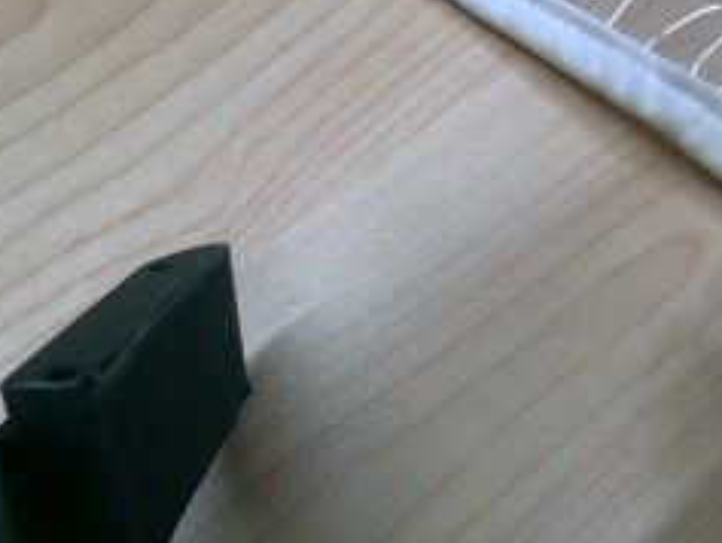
Are the camera and the point at (166,16) separated by more than 0.07 meters?
Yes
Report the point-to-point distance between the point at (114,459) and the point at (638,263). Use m. Tell me briefly.
It's about 0.082 meters.
How far off is the point at (638,263) from whoever took this picture, in m? Tell me briefly.
It's about 0.105 meters away.
Length of the straight line joining the point at (74,391) and the point at (166,16), in m? Tell me briefly.
Just about 0.099 meters.
